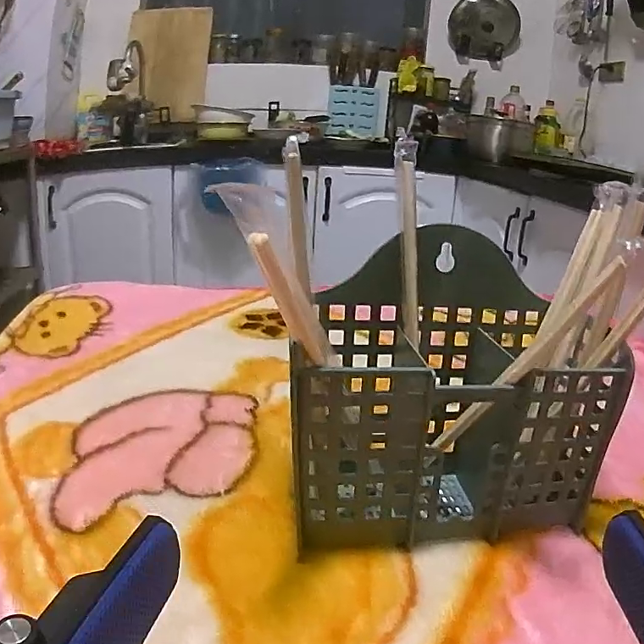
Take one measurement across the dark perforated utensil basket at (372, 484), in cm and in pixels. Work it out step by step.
True span: about 17.6 cm
Edge pixels: (451, 225), (471, 537)
Span in the image = sqrt((471 - 451)^2 + (537 - 225)^2) = 313 px
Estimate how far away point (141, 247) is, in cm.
135.8
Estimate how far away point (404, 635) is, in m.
0.22
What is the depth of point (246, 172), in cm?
126.7
